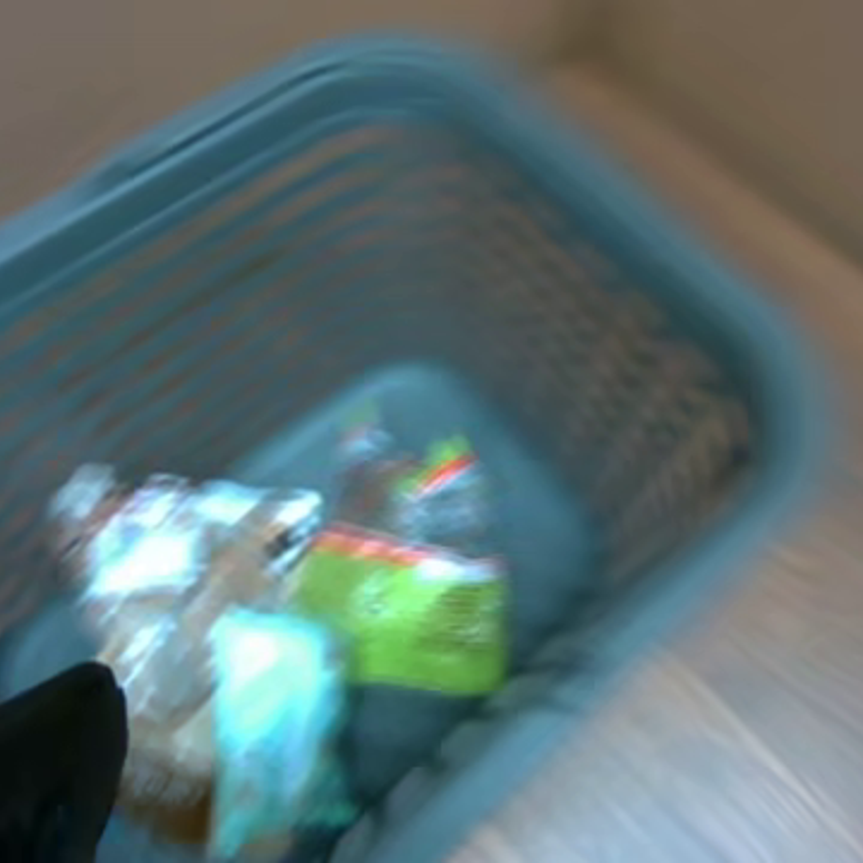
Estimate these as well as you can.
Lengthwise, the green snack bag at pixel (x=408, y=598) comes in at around 13.5 cm.
